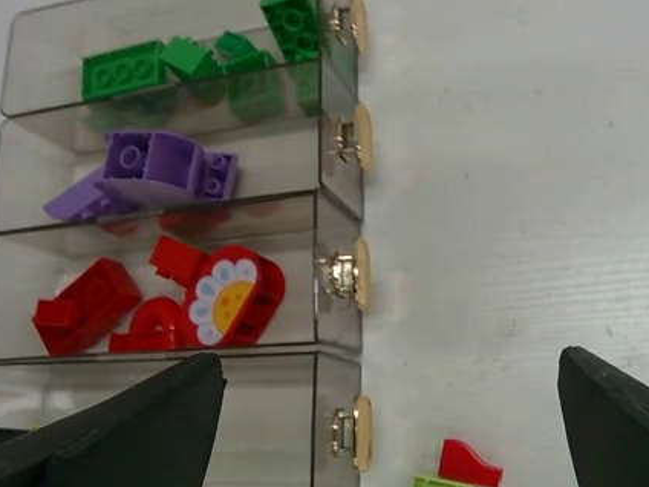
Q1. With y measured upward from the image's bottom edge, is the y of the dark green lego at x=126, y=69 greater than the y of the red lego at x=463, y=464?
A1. yes

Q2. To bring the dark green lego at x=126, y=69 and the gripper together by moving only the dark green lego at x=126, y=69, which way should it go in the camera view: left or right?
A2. right

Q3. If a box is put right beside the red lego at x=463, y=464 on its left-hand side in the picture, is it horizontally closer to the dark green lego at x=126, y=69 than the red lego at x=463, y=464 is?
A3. yes

